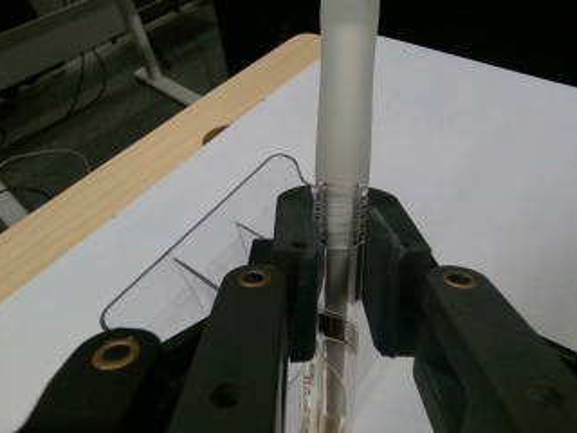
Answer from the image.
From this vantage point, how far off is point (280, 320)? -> Its depth is about 6.3 cm.
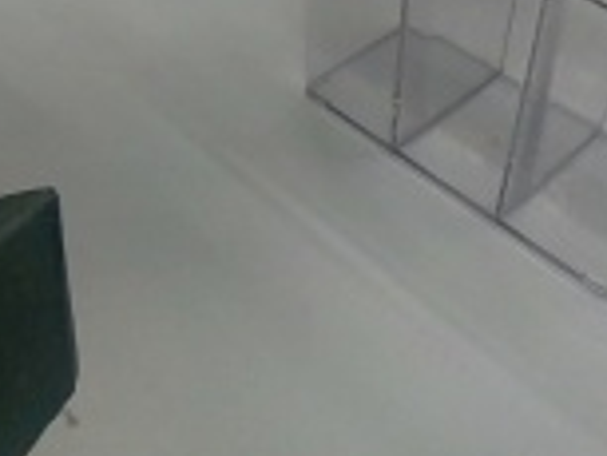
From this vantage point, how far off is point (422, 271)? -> Its depth is about 24.2 cm.
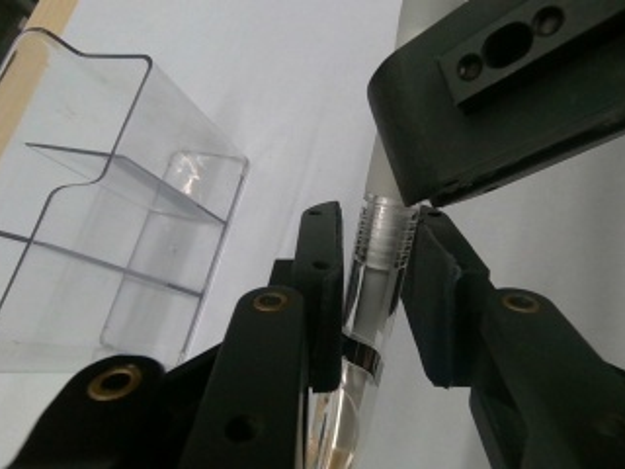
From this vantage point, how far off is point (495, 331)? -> Its depth is about 6.2 cm.
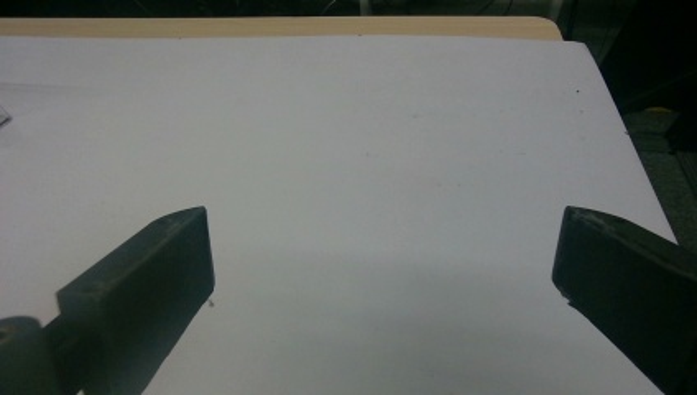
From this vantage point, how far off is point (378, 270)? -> Its depth is about 18.6 cm.
